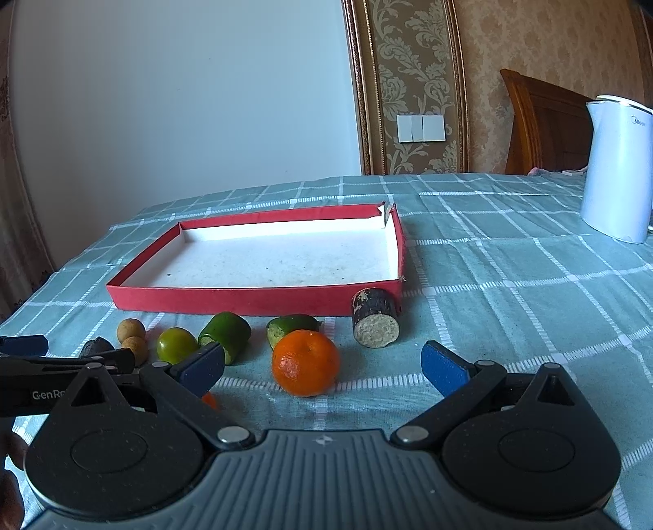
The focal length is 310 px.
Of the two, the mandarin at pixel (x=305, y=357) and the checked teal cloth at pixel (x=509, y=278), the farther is the checked teal cloth.
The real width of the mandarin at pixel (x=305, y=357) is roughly 43 millimeters.
